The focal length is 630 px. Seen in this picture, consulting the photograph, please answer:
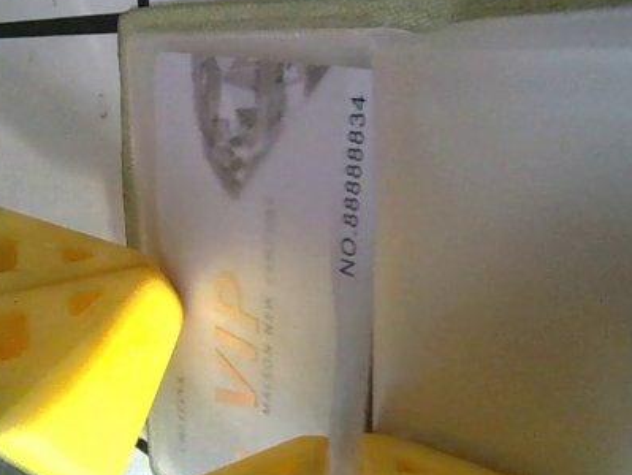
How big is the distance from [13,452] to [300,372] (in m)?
0.04

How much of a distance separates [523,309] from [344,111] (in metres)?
0.04

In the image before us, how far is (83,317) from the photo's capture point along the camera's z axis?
4.05 inches

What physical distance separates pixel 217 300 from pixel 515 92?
0.06 m

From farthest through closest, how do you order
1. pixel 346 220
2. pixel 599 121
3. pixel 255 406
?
pixel 255 406 → pixel 346 220 → pixel 599 121

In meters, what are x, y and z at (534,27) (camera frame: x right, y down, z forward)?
(0.023, -0.022, 0.066)

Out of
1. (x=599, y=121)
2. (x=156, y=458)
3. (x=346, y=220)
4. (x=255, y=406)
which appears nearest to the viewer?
(x=599, y=121)

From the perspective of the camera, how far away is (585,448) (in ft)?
0.23

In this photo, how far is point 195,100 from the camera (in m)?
0.10

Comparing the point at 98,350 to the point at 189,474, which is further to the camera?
the point at 189,474

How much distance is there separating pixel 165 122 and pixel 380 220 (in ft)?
0.16

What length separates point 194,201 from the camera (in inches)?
4.36

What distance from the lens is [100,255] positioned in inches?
4.48

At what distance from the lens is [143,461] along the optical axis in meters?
0.16

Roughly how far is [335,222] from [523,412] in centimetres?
3.5

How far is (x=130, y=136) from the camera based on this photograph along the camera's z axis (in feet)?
0.40

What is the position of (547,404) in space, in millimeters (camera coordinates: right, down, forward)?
(27, 20, 72)

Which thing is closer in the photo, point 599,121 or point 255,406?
point 599,121

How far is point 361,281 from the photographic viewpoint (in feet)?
0.29

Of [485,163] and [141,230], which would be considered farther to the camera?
[141,230]

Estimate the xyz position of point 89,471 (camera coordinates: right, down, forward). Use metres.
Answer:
(-0.037, 0.038, 0.102)

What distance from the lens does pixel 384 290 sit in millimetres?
84
